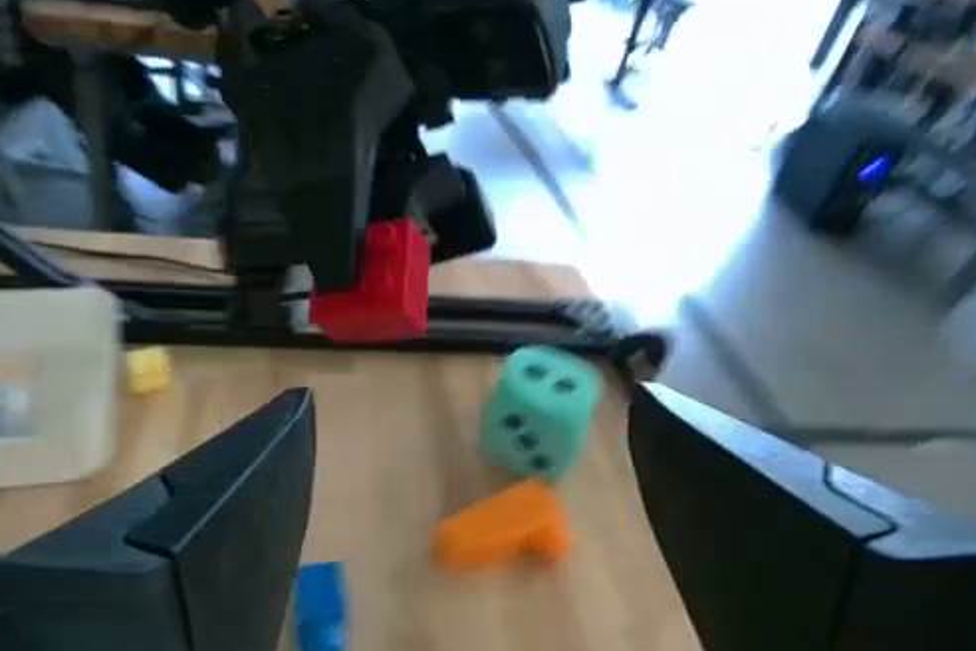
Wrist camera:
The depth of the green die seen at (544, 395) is 20.4 in.
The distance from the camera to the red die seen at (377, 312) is 7.5 in.
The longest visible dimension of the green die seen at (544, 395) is 4.3 in.
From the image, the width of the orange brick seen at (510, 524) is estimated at 1.9 in.
